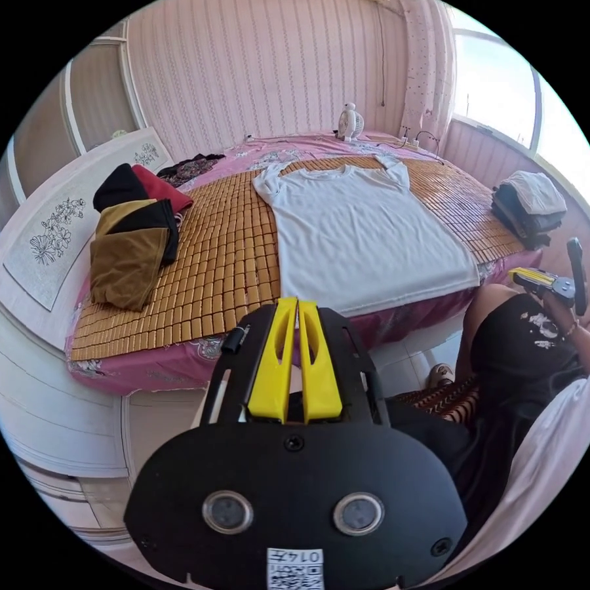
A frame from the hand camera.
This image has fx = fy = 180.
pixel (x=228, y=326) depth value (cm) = 31.4
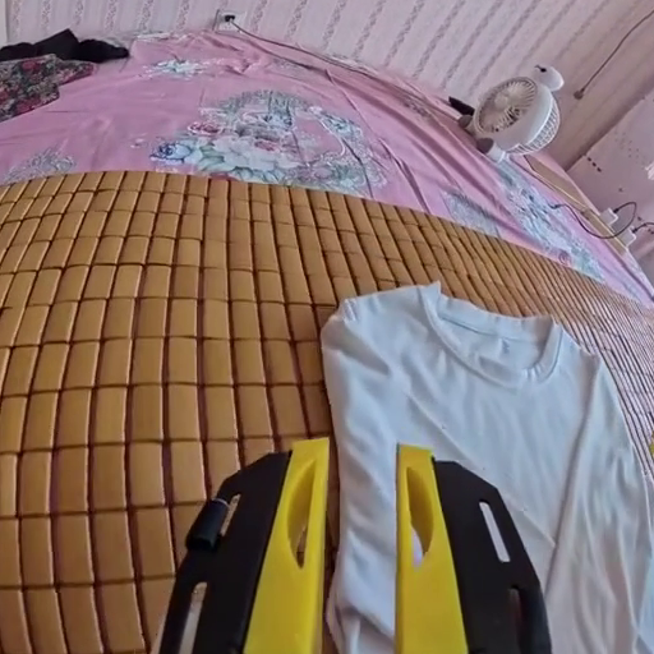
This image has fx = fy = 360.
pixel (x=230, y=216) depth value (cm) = 37.3
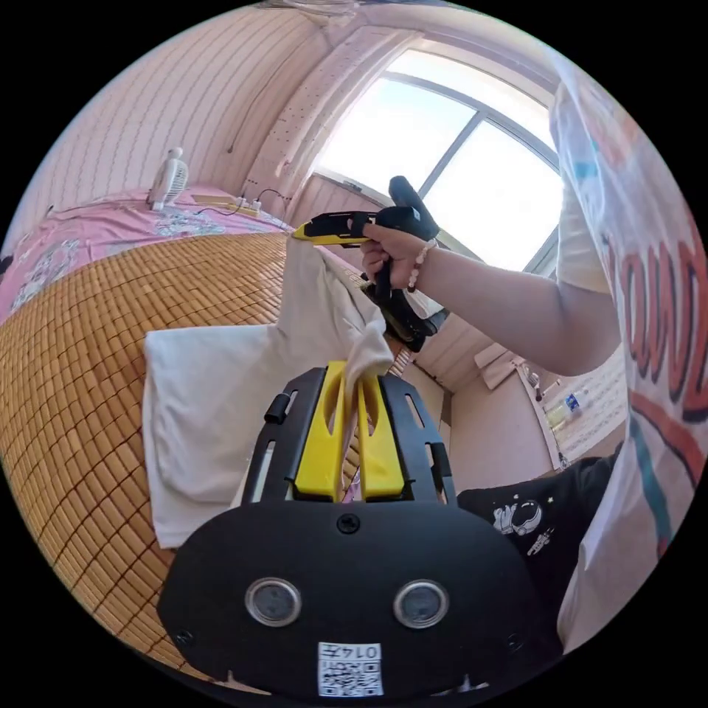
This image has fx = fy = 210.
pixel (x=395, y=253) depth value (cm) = 24.8
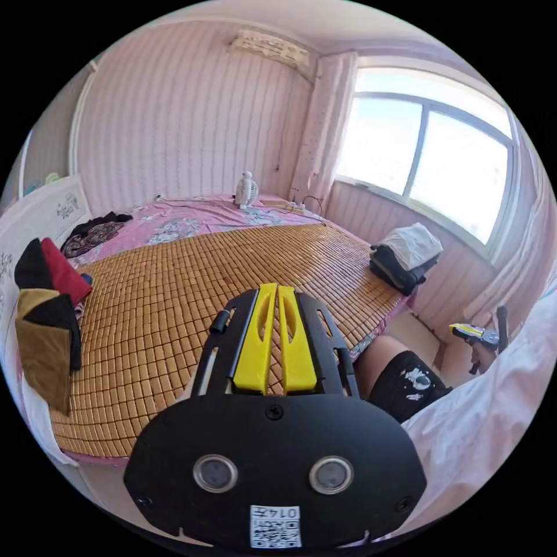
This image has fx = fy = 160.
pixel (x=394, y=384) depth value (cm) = 27.9
